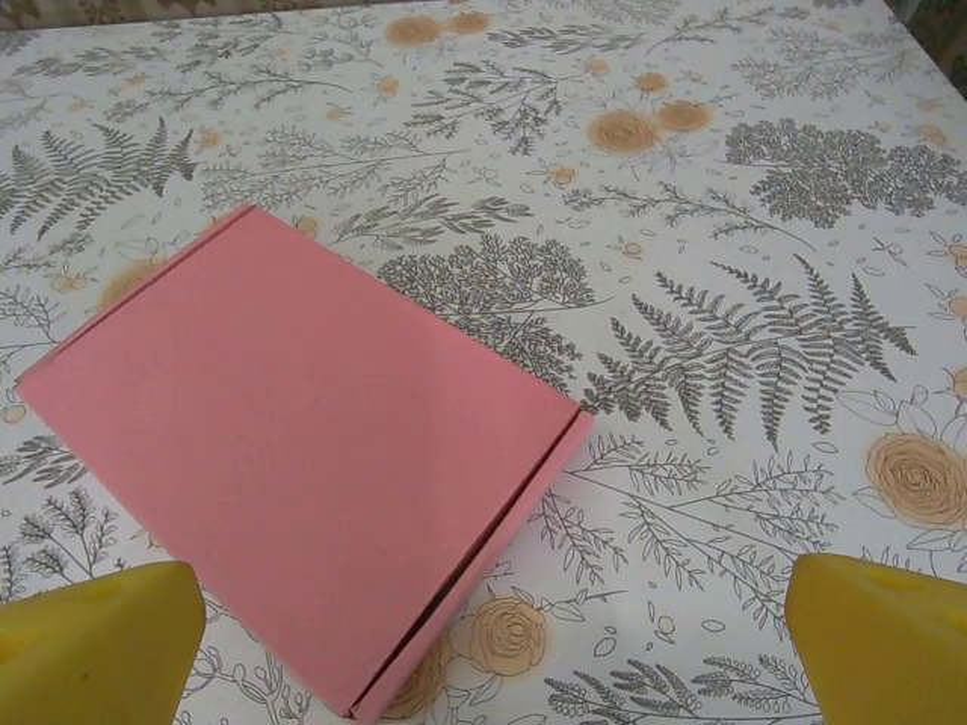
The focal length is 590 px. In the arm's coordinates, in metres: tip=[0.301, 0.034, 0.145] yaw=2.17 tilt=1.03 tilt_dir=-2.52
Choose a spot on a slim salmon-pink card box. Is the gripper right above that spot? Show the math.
Slim salmon-pink card box: pixel (313, 438)
Going straight down, the gripper lands at: (512, 678)
Error right in the image ≈ -0.071 m
Error up in the image ≈ 0.079 m
Image right, in the arm's axes = (cos(yaw), sin(yaw)) = (cos(2.17), sin(2.17)) = (-0.564, 0.826)
Image up, in the arm's axes = (-sin(yaw), cos(yaw)) = (-0.826, -0.564)
Move = error right * image right + error up * image up = -0.071 * (-0.564, 0.826) + 0.079 * (-0.826, -0.564) = (-0.025, -0.103) m
Goal = tip + move = (0.301, 0.034) + (-0.025, -0.103) = (0.276, -0.069) m
Length of the move = sqrt((-0.025)^2 + (-0.103)^2) = 0.106 m
Lined up (within 0.02 m)? 0.106 >= 0.02, so no
